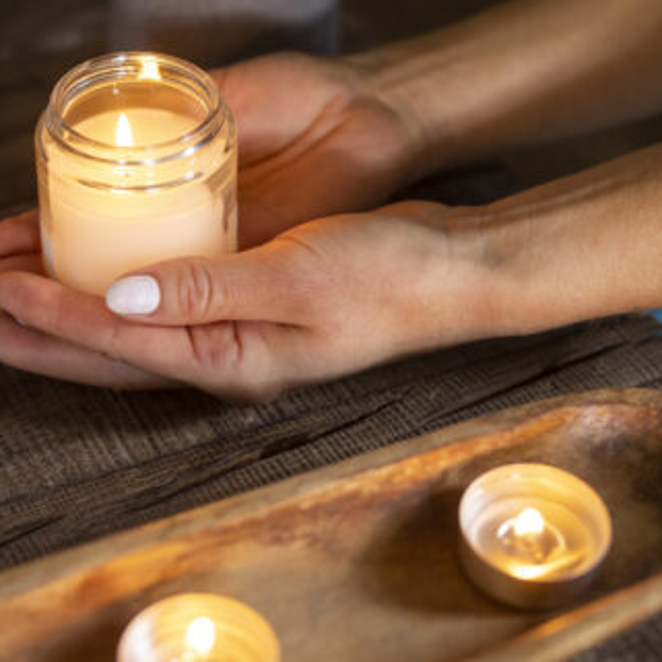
Judging by the image, how wide do you think the candle in glass jar at (135,170) is?
1: 6.7 cm
2: 4.2 cm
1
How far does the camera sit from the candle in glass jar at (135,170)?
1: 67.8 cm
2: 283.6 cm
3: 176.0 cm
4: 109.2 cm
1
